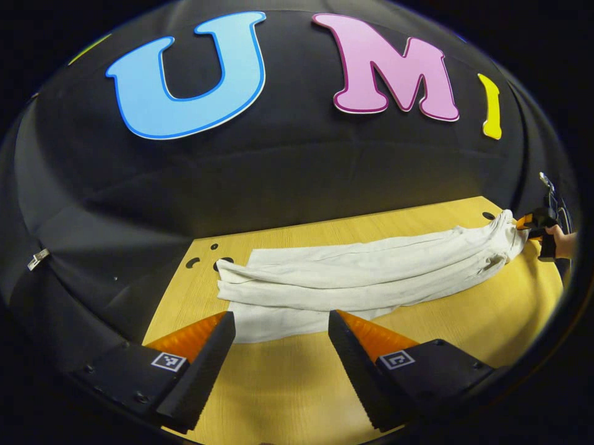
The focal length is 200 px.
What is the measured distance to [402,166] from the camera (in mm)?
413

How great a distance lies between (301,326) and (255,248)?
0.899 feet

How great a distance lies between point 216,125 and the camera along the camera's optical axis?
290 millimetres

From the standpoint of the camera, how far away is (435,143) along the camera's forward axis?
364 millimetres

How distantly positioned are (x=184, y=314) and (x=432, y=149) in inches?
27.65

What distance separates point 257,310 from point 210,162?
1.110ft

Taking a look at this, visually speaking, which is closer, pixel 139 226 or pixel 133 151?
pixel 133 151

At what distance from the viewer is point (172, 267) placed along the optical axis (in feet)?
1.734

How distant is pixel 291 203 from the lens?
1.574 feet

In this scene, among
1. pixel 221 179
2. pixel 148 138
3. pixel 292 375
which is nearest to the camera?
pixel 292 375

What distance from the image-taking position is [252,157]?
36.3 cm

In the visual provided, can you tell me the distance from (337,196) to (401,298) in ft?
0.984

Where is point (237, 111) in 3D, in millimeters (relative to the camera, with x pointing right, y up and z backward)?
(-97, 220, -282)

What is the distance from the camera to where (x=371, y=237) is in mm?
482

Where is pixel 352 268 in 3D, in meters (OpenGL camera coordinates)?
(0.117, -0.107, -0.387)

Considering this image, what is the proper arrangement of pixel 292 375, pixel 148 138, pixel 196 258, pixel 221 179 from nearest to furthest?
pixel 292 375 < pixel 148 138 < pixel 221 179 < pixel 196 258

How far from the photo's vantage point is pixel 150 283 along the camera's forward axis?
1.645 feet

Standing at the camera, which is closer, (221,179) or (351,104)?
(351,104)

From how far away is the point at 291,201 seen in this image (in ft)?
1.554

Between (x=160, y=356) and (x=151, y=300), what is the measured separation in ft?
2.103

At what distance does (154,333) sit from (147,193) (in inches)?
14.26

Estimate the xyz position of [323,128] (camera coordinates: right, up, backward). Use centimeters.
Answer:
(5.3, 20.2, -33.3)
